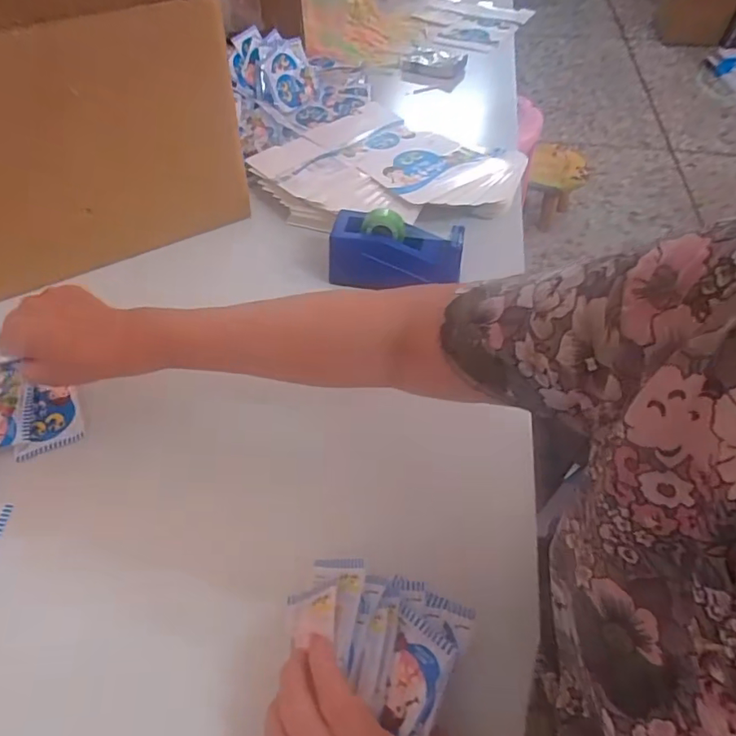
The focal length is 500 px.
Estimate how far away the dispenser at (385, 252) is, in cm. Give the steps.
Edges: (329, 244), (462, 260)
Actual size: about 15.1 cm
Size in pixels = sqrt((462 - 329)^2 + (260 - 244)^2) = 134 px
Depth = focal length * actual size / size in pixels = 500 * 15.1 / 134 = 56.3 cm
